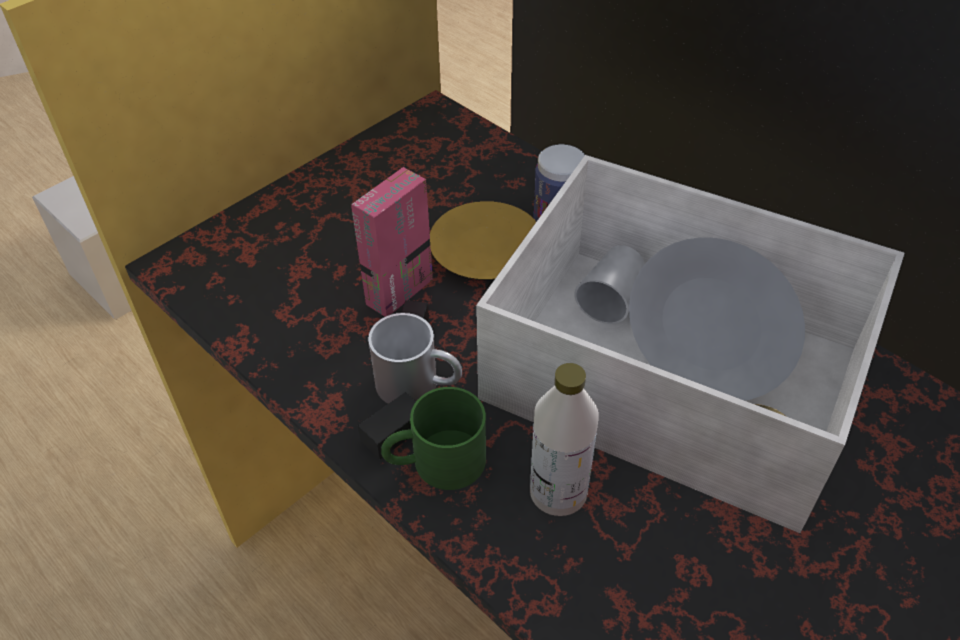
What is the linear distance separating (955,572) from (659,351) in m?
0.39

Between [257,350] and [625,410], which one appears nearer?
[625,410]

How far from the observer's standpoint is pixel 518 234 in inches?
51.76

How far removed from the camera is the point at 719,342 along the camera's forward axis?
1075mm

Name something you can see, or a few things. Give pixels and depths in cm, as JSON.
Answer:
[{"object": "plate", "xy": [479, 238], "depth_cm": 131.5}, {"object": "mug", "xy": [444, 427], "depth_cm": 108.3}]

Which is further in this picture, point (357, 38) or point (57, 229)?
point (57, 229)

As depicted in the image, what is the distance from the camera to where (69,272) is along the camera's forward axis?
7.914 feet

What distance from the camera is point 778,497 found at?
3.192 ft

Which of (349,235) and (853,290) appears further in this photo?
(349,235)

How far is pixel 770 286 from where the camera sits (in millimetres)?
1096

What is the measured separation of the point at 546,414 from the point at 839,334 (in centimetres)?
47.8

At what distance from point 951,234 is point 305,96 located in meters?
0.95

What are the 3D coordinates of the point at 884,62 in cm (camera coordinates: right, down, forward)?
(53.1, -33.8, 119.2)

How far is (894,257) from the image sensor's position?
105.0 cm

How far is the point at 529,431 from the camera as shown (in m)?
1.09

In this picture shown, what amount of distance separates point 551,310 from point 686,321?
20.4cm

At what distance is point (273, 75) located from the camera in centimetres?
130.3

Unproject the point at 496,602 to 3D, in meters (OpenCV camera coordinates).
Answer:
(0.017, 0.294, 0.946)
